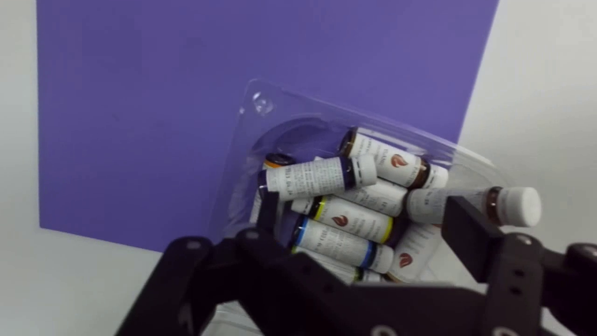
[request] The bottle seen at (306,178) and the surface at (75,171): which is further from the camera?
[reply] the surface at (75,171)
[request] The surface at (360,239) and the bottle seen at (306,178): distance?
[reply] 67 mm
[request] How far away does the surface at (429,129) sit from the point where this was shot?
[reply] 264 mm
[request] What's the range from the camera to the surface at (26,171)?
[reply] 291 mm
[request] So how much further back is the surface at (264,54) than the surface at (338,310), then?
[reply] 180 mm
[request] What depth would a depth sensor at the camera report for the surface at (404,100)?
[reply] 259 mm
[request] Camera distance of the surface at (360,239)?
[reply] 256 mm
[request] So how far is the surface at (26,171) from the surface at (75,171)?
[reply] 44 mm
